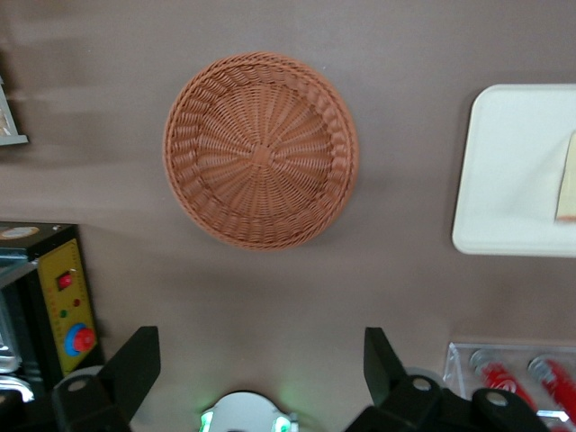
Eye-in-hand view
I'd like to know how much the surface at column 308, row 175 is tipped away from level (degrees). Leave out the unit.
2
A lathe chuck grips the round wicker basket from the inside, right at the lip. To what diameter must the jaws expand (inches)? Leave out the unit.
11
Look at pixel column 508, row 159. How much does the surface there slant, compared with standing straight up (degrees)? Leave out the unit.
90
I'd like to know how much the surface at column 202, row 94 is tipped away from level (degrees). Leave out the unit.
53
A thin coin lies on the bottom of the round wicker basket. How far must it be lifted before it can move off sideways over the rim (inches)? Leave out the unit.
2
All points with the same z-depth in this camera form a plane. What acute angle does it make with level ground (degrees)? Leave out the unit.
18
